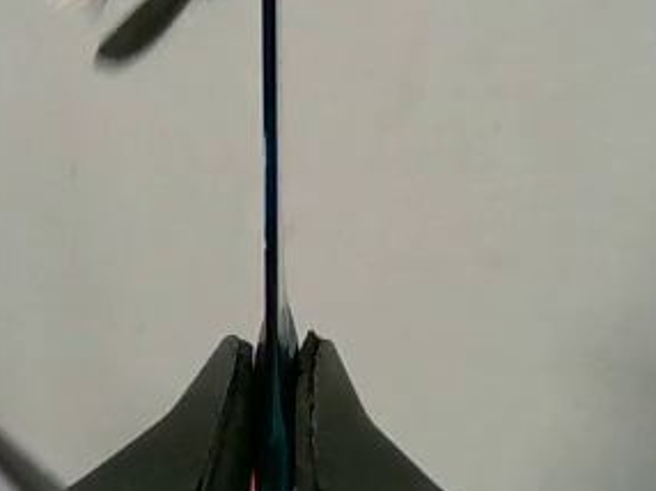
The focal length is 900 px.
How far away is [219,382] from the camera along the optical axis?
12.2 cm

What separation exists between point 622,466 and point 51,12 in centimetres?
39.3

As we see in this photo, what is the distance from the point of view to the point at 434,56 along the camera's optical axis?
285 millimetres

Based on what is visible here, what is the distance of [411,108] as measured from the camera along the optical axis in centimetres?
29.6

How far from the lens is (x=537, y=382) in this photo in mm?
268

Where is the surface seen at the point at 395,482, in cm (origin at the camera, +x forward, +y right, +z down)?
(8.8, 0.7, 2.3)

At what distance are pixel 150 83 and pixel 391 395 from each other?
197 millimetres

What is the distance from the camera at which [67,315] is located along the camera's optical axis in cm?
52.9

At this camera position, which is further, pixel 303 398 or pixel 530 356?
pixel 530 356

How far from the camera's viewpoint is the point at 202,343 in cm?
41.3

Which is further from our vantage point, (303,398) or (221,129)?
(221,129)

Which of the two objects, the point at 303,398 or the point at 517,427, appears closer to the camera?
the point at 303,398

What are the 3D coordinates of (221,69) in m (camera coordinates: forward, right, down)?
(0.376, -0.045, -0.073)

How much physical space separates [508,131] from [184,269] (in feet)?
0.65

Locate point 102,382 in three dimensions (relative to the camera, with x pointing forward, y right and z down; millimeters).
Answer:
(502, -127, 77)

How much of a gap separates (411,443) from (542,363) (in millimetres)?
68

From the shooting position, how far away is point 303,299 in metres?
0.35

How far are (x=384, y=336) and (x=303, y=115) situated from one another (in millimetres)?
88

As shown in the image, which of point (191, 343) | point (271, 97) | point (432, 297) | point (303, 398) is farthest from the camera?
point (191, 343)

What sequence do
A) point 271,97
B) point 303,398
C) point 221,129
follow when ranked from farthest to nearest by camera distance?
point 221,129 > point 271,97 > point 303,398

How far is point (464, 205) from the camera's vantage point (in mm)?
283

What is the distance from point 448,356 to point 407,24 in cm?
10.9

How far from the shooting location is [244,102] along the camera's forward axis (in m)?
0.37
